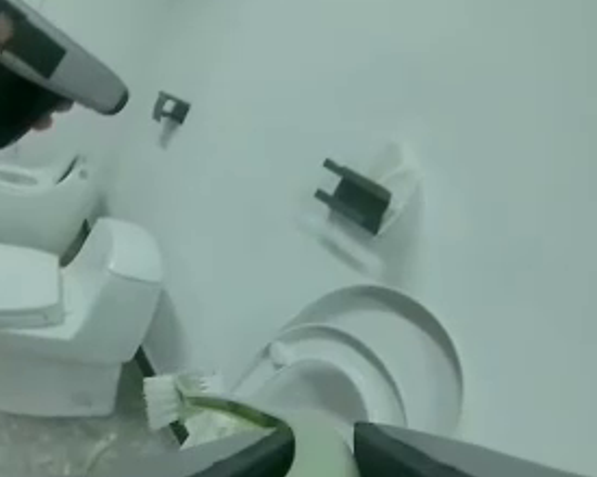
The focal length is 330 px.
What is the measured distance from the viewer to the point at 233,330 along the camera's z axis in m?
1.004

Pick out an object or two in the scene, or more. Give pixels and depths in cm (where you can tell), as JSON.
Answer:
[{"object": "toilet", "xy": [348, 354], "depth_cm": 45.8}, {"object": "bristles", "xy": [166, 400]}]

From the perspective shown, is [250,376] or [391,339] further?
[250,376]

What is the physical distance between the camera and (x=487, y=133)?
0.588 meters

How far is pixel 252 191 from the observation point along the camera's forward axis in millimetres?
1053

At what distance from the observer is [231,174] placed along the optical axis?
3.774 ft

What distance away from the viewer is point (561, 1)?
499 millimetres

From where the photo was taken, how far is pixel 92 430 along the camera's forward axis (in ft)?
3.239

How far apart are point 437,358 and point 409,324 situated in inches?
2.87

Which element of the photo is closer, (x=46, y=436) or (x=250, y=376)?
(x=250, y=376)

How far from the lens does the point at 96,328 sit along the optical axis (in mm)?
880

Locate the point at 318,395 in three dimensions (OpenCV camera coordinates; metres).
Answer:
(0.031, 0.275, 0.532)

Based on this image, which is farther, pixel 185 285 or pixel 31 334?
pixel 185 285

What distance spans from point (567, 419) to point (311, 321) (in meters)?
0.485

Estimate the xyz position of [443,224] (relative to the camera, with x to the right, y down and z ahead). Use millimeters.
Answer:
(294, -32, 624)

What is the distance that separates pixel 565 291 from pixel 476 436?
31.5 centimetres

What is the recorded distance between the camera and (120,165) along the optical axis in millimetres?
2008

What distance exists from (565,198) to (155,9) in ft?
8.795
